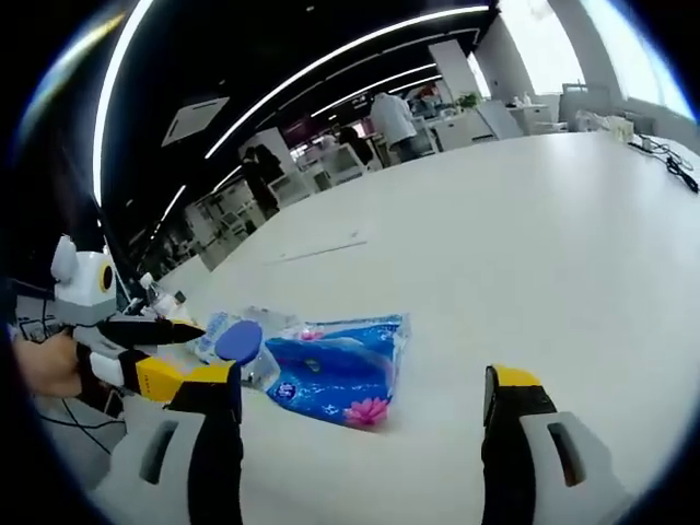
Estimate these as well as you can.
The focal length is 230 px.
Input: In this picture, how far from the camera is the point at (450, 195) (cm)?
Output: 41.4 cm
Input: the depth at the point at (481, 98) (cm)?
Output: 215.2 cm
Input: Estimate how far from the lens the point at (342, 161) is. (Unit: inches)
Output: 93.2 in
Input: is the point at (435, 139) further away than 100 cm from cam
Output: yes
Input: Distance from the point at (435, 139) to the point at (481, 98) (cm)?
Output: 101.3 cm
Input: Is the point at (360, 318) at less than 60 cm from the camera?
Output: yes
